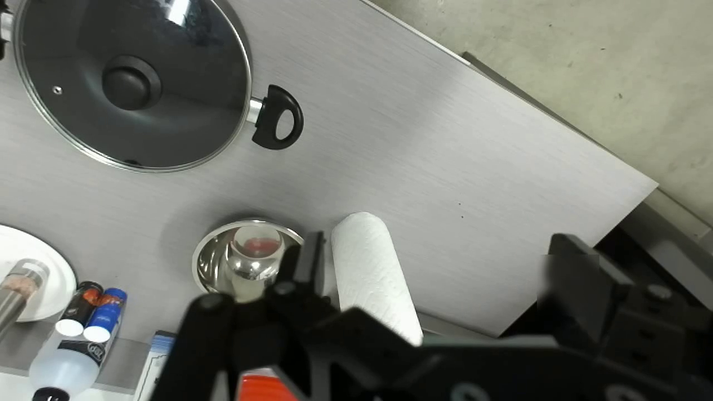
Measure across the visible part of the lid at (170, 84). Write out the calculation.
Physical size ≈ 25.0 cm
Edges: (25, 84), (249, 84)
Size in the image = 249 - 25 = 224 px
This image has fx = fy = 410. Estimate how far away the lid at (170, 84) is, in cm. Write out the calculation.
Depth = focal length * physical size / size in the image = 410 * 25.0 / 224 = 45.8 cm
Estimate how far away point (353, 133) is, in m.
0.576
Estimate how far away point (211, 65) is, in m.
0.471
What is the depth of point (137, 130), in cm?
50.6
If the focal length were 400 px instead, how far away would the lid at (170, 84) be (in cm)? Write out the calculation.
Depth = focal length * physical size / size in the image = 400 * 25.0 / 224 = 44.6 cm
